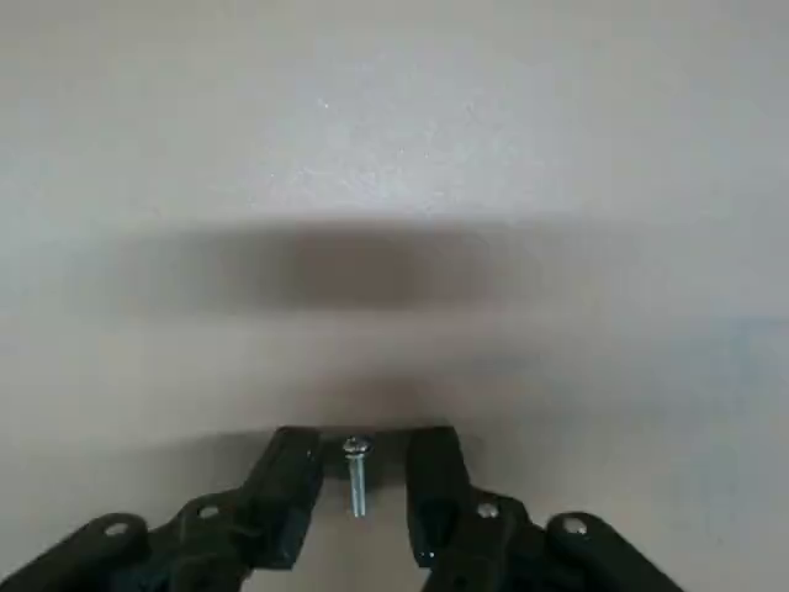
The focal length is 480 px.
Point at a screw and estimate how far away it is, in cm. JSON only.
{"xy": [358, 447], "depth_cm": 15.9}
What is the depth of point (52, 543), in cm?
16.6
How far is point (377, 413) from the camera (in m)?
0.16
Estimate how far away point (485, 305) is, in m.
0.16
